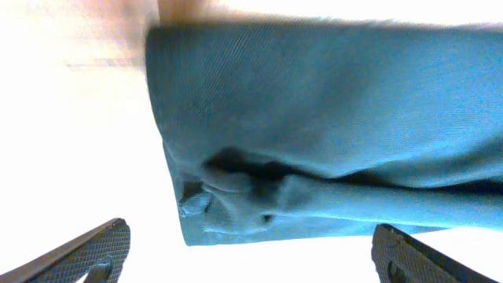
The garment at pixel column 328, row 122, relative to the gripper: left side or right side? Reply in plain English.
In the photo, the garment at pixel column 328, row 122 is found to the right of the gripper.

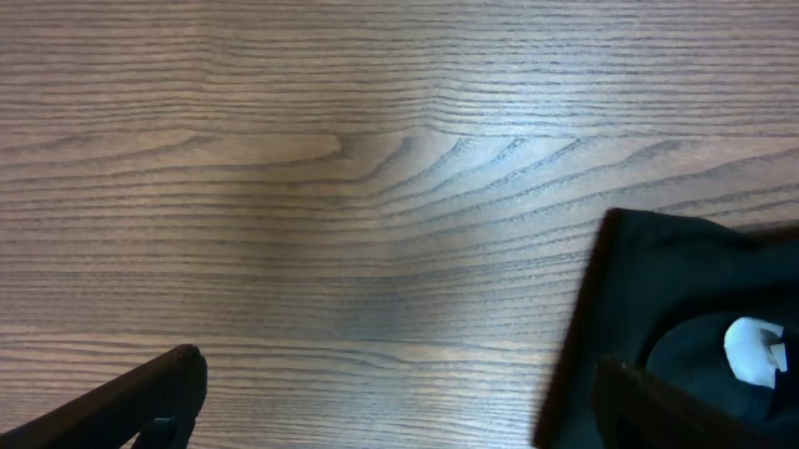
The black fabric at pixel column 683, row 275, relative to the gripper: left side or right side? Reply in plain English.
In the photo, the black fabric at pixel column 683, row 275 is found to the right of the gripper.

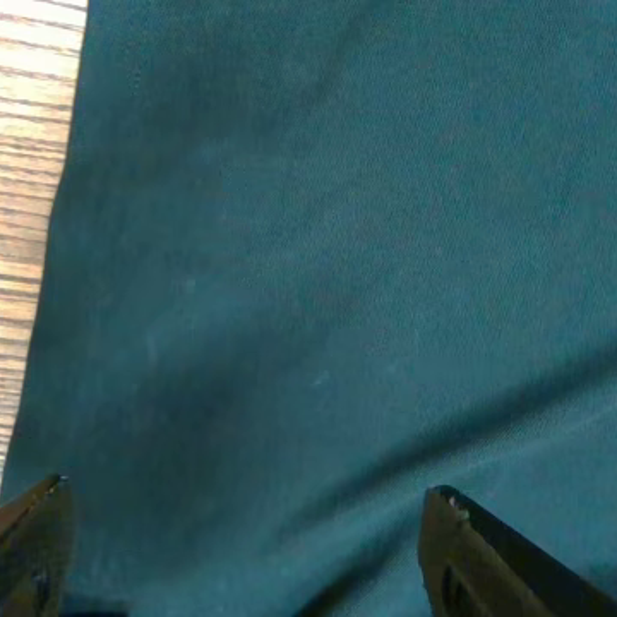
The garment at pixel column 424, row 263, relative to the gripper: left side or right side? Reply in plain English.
In the photo, the garment at pixel column 424, row 263 is found to the right of the gripper.

